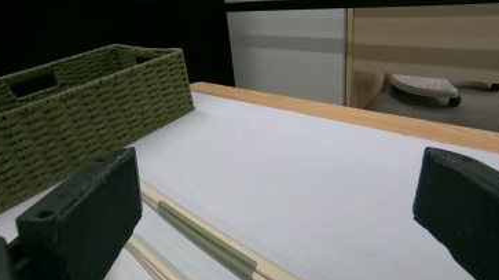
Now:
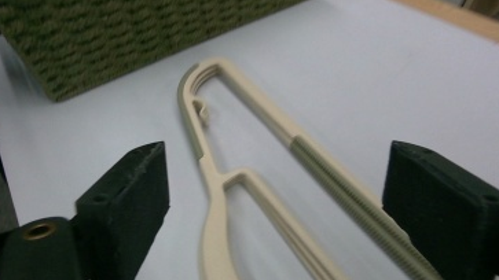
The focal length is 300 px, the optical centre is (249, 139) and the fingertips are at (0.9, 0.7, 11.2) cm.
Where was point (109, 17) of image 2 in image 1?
[22, 151]
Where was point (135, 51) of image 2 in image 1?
[46, 172]
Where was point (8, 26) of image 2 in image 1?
out of view
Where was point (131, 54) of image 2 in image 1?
[43, 175]
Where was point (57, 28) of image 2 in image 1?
out of view
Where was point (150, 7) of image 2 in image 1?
[55, 140]
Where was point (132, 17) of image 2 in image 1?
[41, 148]
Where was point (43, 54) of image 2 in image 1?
out of view
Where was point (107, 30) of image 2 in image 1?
[21, 161]
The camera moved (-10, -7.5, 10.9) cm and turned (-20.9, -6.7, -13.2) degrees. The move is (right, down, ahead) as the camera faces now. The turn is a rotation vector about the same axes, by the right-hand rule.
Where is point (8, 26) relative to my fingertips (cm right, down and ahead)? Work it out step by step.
Match in image 1: out of view, so can't triangulate
Estimated depth ≈ 24.3 cm
Right of the camera ≈ -19.7 cm
Down from the camera ≈ -9.3 cm
Offset = (right, down, depth) - fingertips = (-19.7, -9.3, 24.3) - (0.9, 0.7, 11.2) = (-20.6, -10.0, 13.1) cm
Between the fingers? no
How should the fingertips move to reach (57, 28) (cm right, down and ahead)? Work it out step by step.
Match in image 1: out of view, so can't triangulate
Estimated depth ≈ 26.3 cm
Right of the camera ≈ -17.1 cm
Down from the camera ≈ -9.9 cm
Offset = (right, down, depth) - fingertips = (-17.1, -9.9, 26.3) - (0.9, 0.7, 11.2) = (-18.0, -10.6, 15.1) cm
Between the fingers? no
